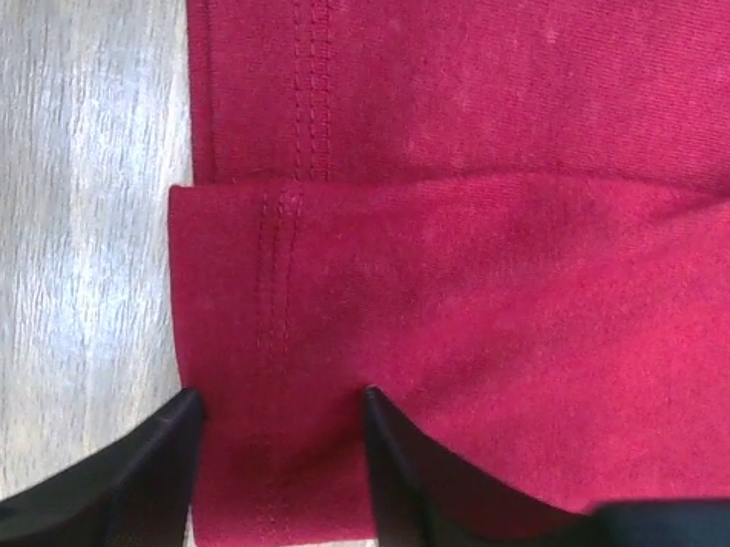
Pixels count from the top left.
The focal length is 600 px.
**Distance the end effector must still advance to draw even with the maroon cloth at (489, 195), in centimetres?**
2.3 centimetres.

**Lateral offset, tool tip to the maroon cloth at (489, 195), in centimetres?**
Right 4.7 centimetres.

